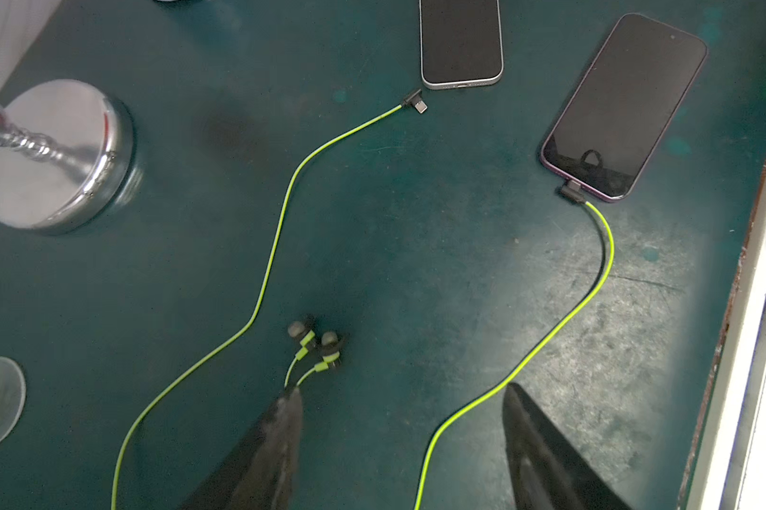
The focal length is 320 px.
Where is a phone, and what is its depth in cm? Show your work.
Pixel: (601, 143)
Edges: (577, 182), (670, 25)
Size in pixels = √((670 - 577)² + (182 - 25)²) = 182 px
Physical size ≈ 15.1 cm
Distance from the camera = focal length · physical size / size in pixels = 320 · 15.1 / 182 = 26.5 cm
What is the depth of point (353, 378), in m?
0.244
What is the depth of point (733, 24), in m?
0.261
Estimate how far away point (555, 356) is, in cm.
22.9
